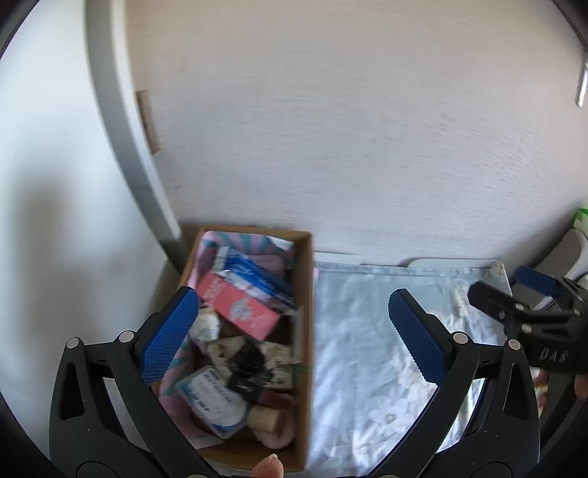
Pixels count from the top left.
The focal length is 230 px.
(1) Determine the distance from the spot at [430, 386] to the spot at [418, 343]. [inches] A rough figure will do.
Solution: Estimated: 12 inches.
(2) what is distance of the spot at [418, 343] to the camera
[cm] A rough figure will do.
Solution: Roughly 7 centimetres.
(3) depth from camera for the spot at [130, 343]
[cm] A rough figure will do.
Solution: Close to 6 centimetres.
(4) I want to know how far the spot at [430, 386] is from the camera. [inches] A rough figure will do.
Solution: 10 inches.
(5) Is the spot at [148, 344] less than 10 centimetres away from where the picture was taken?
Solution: Yes.
